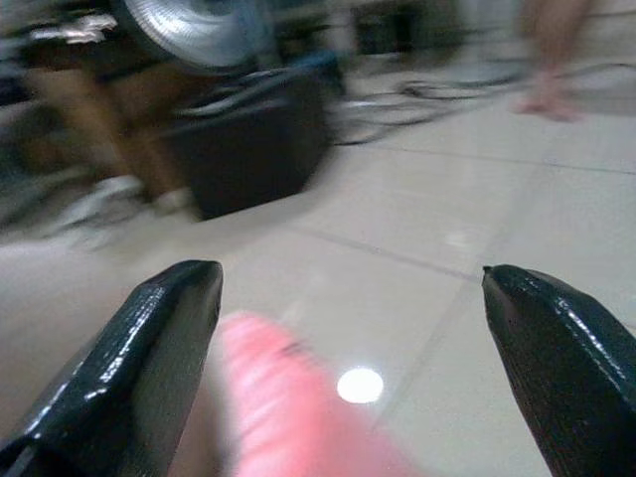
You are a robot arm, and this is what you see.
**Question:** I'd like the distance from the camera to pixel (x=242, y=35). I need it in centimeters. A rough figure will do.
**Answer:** Its depth is about 113 cm.

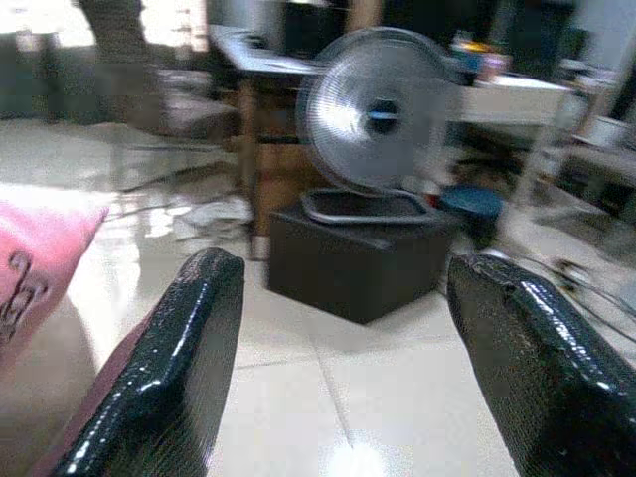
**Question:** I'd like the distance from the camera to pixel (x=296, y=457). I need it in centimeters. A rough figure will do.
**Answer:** Its depth is about 87 cm.

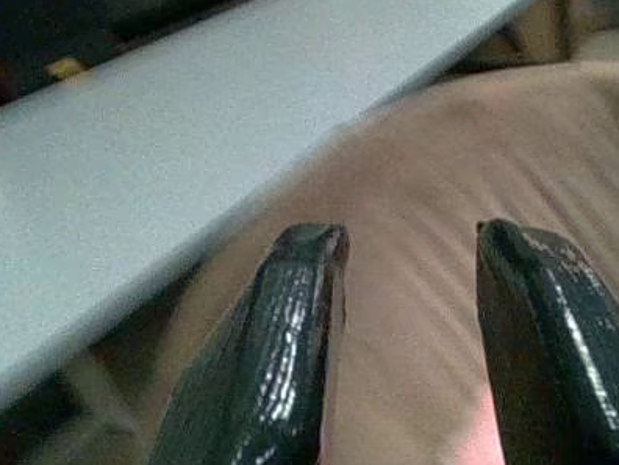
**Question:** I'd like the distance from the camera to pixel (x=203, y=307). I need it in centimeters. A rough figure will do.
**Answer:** Its depth is about 44 cm.

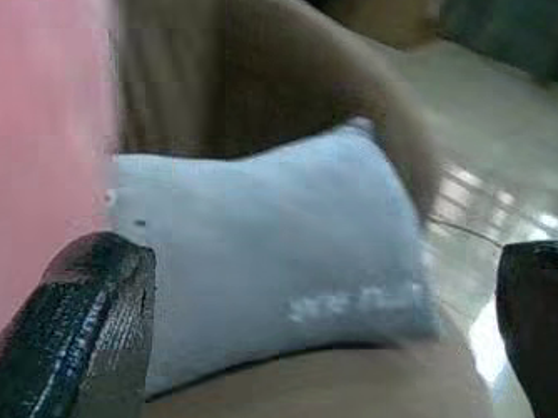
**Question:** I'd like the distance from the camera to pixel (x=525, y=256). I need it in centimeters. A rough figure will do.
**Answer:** Its depth is about 10 cm.

